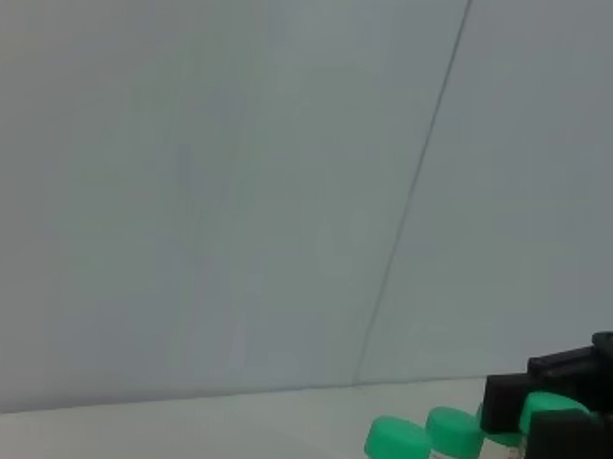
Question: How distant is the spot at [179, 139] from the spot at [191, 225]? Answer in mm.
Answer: 55

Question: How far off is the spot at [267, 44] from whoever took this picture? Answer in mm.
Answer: 606

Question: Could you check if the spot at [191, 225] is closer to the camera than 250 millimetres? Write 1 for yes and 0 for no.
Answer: 0

